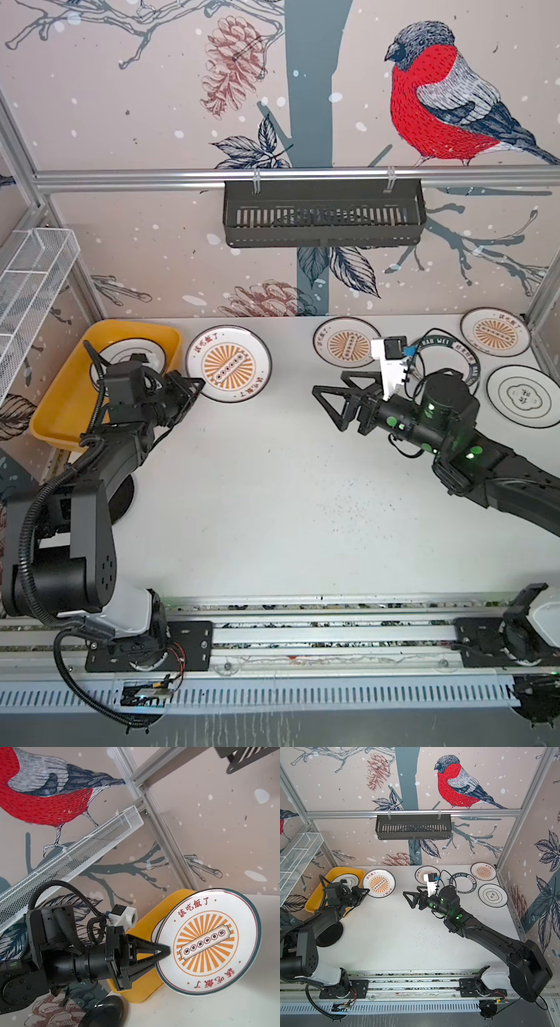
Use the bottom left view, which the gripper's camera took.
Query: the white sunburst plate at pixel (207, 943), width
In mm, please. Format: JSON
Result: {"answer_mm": 169}
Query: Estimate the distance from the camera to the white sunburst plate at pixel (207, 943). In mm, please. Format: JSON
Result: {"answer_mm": 375}
